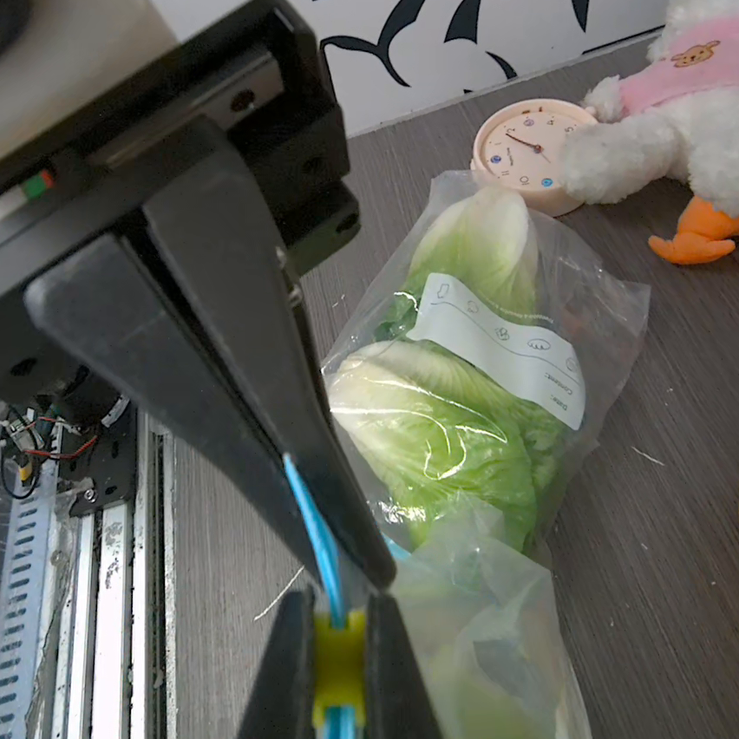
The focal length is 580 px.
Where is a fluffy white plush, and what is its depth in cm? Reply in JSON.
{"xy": [716, 139], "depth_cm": 43.7}
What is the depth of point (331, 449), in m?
0.108
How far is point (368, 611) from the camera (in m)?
0.086
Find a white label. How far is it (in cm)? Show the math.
Location: (526, 356)
Opposite edges: (422, 301), (583, 392)
Span in pixels = sqrt((583 - 422)^2 + (392 - 301)^2) = 185 px
True span ≈ 12.1 cm
Distance = focal length * true span / span in pixels = 580 * 12.1 / 185 = 37.9 cm
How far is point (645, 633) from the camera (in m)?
0.371
